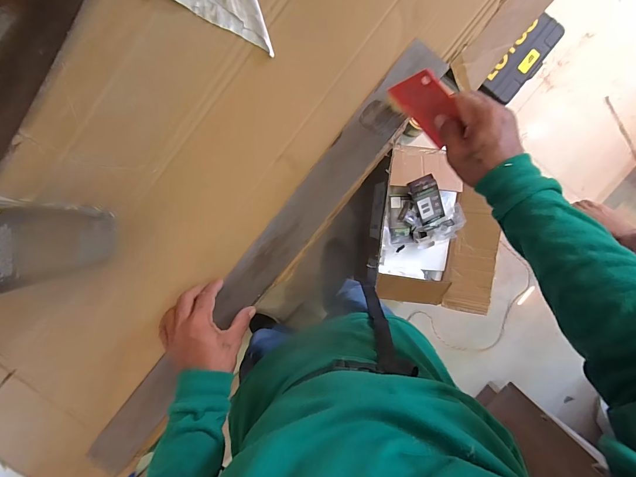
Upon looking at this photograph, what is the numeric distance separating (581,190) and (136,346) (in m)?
1.54

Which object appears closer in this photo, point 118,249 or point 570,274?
point 570,274

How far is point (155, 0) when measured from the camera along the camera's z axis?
1.470 ft

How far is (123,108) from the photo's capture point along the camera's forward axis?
0.48 meters

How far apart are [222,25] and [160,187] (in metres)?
0.25

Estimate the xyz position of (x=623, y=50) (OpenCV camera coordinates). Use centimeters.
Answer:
(108.8, -66.9, 117.5)

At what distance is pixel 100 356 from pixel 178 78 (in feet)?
1.44

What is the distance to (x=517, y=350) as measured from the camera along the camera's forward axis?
49.92 inches

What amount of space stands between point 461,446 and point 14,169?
64.9cm

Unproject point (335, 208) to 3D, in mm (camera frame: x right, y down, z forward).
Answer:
(26, -44, 494)

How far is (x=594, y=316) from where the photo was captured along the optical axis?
296 mm

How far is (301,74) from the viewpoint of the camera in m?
0.47

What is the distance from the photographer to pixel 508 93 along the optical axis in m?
1.11

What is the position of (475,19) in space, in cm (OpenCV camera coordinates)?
(22.2, -30.9, 46.4)

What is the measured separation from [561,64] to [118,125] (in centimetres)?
145.1

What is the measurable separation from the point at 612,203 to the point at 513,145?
1.30 m

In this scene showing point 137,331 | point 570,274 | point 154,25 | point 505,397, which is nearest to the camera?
point 570,274

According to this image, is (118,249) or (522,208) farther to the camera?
(118,249)

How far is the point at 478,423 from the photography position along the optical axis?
0.33 meters

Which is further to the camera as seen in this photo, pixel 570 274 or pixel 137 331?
pixel 137 331

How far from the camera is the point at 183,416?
14.94 inches

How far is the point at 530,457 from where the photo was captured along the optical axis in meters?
1.11

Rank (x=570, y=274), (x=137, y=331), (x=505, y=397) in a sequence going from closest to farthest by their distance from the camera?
1. (x=570, y=274)
2. (x=137, y=331)
3. (x=505, y=397)
